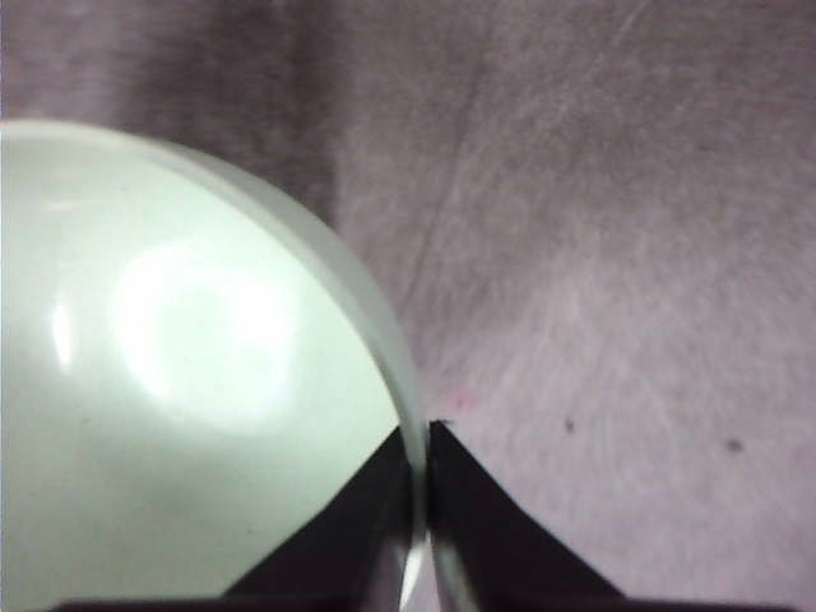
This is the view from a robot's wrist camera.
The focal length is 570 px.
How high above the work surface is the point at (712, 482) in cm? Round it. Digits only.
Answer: 0
